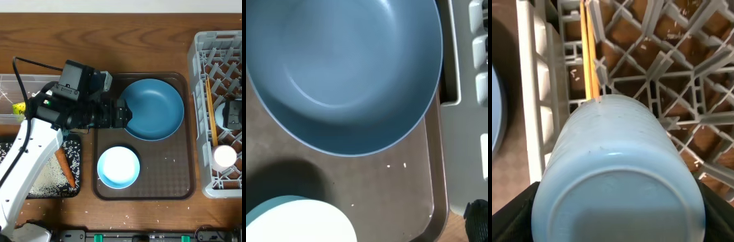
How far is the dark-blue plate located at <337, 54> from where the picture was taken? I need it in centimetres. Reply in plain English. The distance between the camera and the dark-blue plate located at <337, 54> comes out to 27 cm.
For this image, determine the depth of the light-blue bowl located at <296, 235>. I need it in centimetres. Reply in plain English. The distance between the camera and the light-blue bowl located at <296, 235> comes out to 24 cm.
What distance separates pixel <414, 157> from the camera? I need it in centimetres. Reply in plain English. The photo places pixel <414, 157> at a depth of 35 cm.
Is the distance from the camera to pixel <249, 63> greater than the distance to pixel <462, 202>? no
